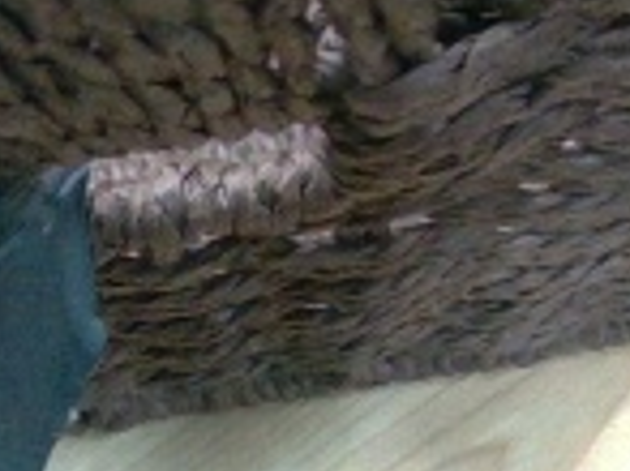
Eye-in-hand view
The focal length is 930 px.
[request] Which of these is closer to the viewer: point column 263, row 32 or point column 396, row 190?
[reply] Point column 263, row 32.
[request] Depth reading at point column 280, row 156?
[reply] 10.1 cm.
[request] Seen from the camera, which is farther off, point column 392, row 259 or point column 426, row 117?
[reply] Point column 392, row 259.
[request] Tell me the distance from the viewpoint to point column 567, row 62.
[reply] 8.3 cm.
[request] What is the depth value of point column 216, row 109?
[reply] 8.3 cm.
